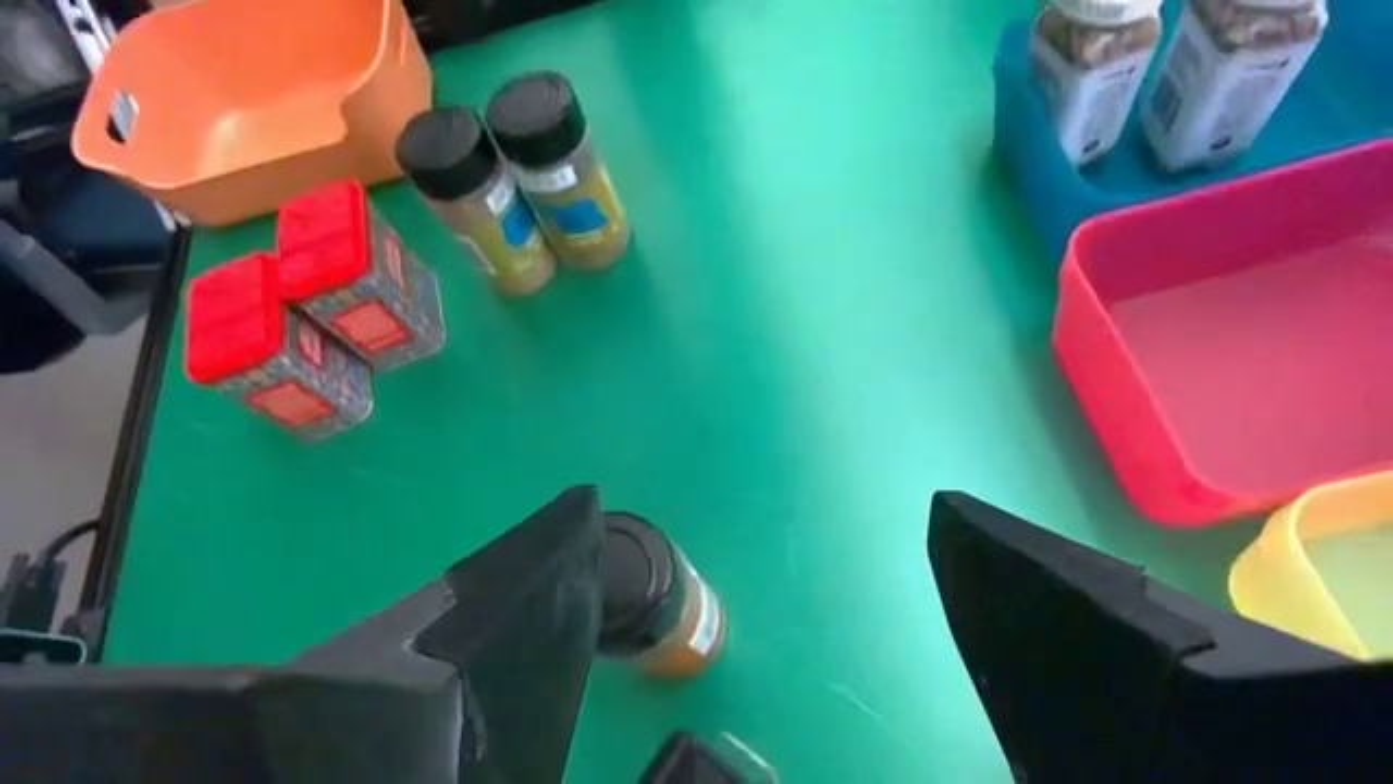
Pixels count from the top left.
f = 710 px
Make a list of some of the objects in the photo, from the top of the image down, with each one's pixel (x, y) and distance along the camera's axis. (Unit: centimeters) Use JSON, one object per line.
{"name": "spice jar with white lid", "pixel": [1091, 59], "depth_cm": 31.4}
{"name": "spice jar with white lid", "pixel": [1228, 66], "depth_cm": 31.0}
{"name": "blue plastic bin", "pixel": [1344, 96], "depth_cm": 36.2}
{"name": "orange plastic bin", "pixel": [223, 112], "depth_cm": 53.2}
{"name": "spice jar with black lid", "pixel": [536, 120], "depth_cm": 33.0}
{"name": "spice jar with black lid", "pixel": [447, 153], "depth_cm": 33.1}
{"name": "spice container with red lid", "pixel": [340, 262], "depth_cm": 34.6}
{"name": "spice container with red lid", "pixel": [242, 340], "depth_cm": 33.4}
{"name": "pink plastic bin", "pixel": [1228, 349], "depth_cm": 32.6}
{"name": "yellow plastic bin", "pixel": [1320, 569], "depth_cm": 27.9}
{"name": "spice jar with black lid", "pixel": [660, 617], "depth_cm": 22.3}

